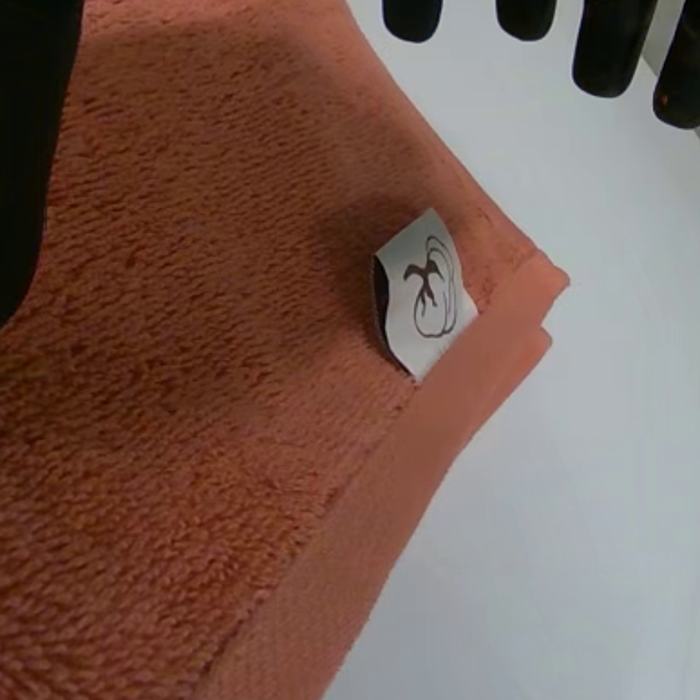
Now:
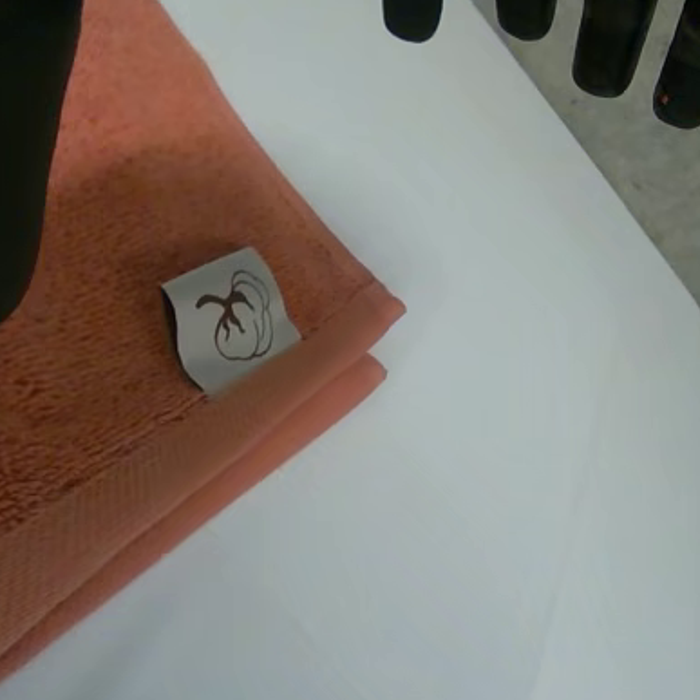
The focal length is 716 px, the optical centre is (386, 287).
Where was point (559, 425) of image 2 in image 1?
[692, 403]
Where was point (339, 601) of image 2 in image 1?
[509, 596]
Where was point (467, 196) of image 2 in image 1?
[585, 151]
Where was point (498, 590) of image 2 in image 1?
[655, 585]
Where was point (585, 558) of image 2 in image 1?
out of view
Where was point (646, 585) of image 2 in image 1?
out of view
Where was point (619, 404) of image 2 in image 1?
out of view
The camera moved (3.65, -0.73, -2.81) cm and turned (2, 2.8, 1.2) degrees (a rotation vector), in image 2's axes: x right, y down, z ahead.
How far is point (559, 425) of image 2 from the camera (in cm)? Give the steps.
Same point in image 1: (692, 403)
Lens distortion: small
Corrected for the turn = (692, 403) rotated by (-2, -2.8, -1.2) degrees = (656, 420)
Shift in x = 656 - 559 = 97 px
Pixels from centre = 656 - 386 = 270 px
Depth = (focal length * move right - pixels from centre * move ahead) / shift = (716 * 3.65 - 270 * (-2.81)) / 97 = (2613.4 - (-758.7)) / 97 = 3372.1 / 97 = 34.8 cm
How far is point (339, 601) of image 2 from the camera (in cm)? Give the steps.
Same point in image 1: (509, 596)
Lens distortion: small
Corrected for the turn = (509, 596) rotated by (-2, -2.8, -1.2) degrees = (482, 621)
Shift in x = 482 - 339 = 143 px
Pixels from centre = 482 - 386 = 96 px
Depth = (focal length * move right - pixels from centre * move ahead) / shift = (716 * 3.65 - 96 * (-2.81)) / 143 = (2613.4 - (-269.76)) / 143 = 2883.16 / 143 = 20.2 cm
